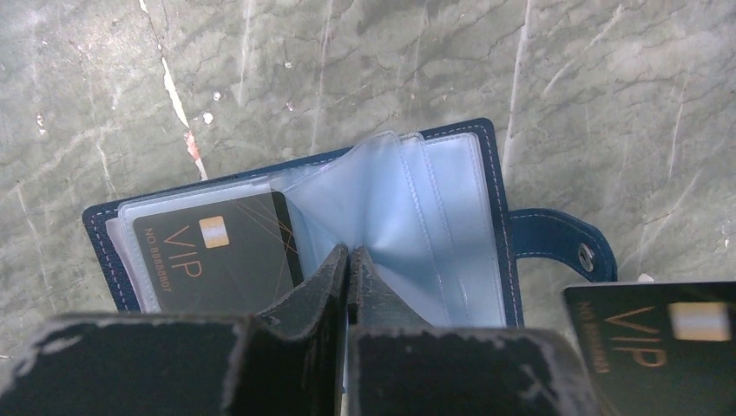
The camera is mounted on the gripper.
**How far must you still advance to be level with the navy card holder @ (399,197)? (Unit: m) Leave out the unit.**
0.013

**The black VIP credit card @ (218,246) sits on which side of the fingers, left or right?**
left

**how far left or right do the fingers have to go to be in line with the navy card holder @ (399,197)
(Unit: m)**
right by 0.018

